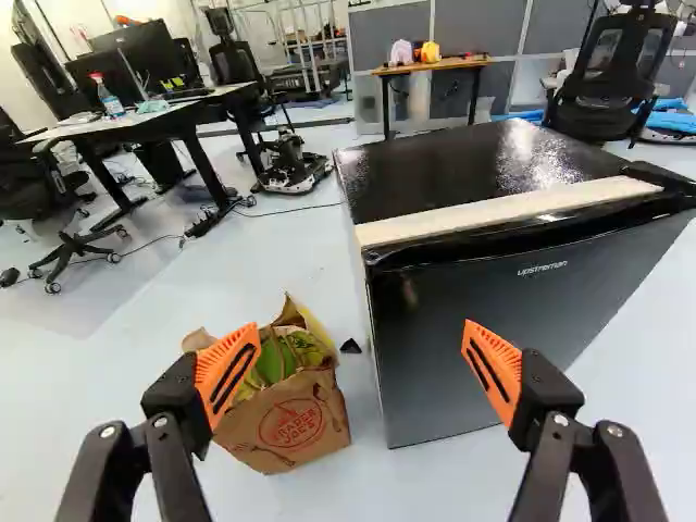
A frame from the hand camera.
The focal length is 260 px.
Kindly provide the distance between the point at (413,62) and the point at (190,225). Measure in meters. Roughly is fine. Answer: 2.4 m
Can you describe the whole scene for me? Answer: Two dark gripper arms with orange fingers reach into a bright room with a pale floor, where a crumpled brown bag sits beside a black mini fridge. Behind them are desks with monitors, several black office chairs, and a small wooden-topped table against grey partitions. Cables and bits of equipment are scattered around the floor.
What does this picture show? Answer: It shows a pair of orange-tipped grippers in front of a Trader Joe's paper bag and a small black fridge on the floor of an office or lab workspace.
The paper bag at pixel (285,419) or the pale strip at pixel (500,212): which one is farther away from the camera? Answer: The paper bag
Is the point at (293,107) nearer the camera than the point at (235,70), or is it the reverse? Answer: The point at (235,70)
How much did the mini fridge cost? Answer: Can't tell from the photo.
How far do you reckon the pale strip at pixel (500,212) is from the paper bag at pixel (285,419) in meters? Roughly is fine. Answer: 0.7 m
